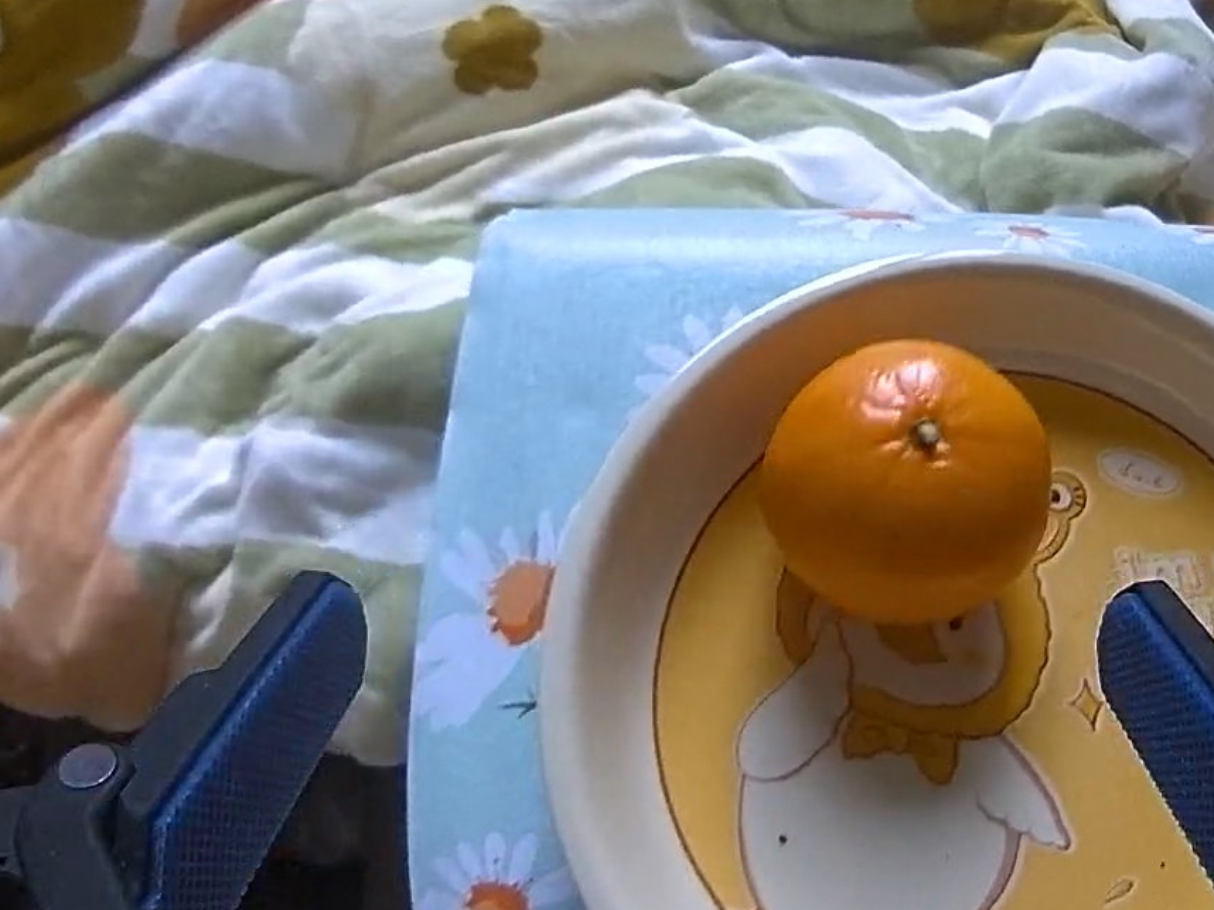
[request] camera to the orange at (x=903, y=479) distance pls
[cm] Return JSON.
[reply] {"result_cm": 15.2}
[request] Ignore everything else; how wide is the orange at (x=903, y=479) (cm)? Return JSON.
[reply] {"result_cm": 5.6}
